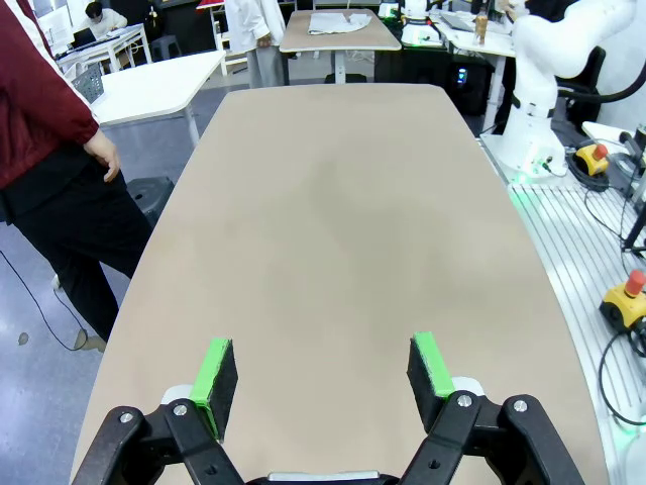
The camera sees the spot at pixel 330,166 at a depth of 65.2 cm.
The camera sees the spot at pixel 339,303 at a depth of 44.6 cm.
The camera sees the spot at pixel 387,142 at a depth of 70.1 cm.
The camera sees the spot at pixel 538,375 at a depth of 35.6 cm.
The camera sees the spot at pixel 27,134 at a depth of 55.7 cm.
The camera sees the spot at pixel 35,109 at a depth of 51.3 cm.
